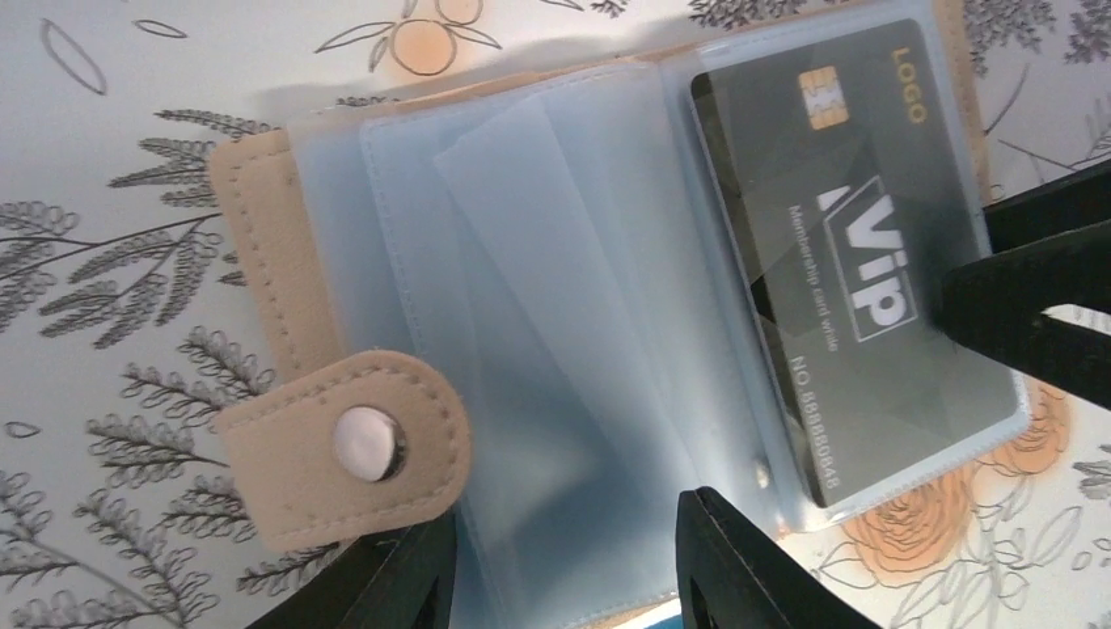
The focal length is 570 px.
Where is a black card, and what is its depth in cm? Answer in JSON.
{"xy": [827, 144], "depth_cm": 10.8}
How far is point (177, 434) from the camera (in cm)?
9.3
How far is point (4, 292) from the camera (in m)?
0.087
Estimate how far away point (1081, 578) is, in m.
0.145
